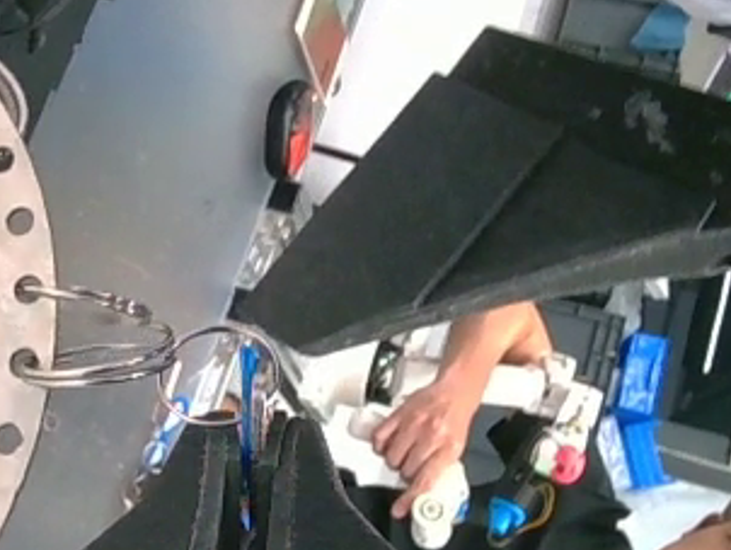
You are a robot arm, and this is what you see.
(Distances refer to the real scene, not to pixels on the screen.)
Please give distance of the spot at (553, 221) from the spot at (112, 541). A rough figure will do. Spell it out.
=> nine centimetres
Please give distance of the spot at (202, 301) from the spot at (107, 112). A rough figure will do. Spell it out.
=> twenty-six centimetres
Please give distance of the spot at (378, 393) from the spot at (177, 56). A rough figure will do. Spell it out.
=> sixty-three centimetres
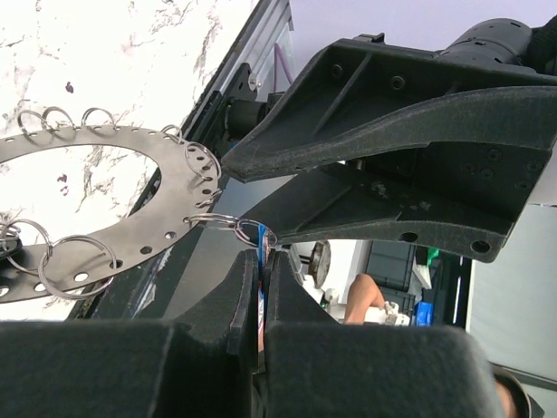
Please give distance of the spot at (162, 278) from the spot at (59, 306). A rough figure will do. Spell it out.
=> fifteen centimetres
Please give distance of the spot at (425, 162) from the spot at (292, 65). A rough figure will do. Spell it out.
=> seventy centimetres
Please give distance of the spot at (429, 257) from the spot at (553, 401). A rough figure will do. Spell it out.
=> one hundred nineteen centimetres
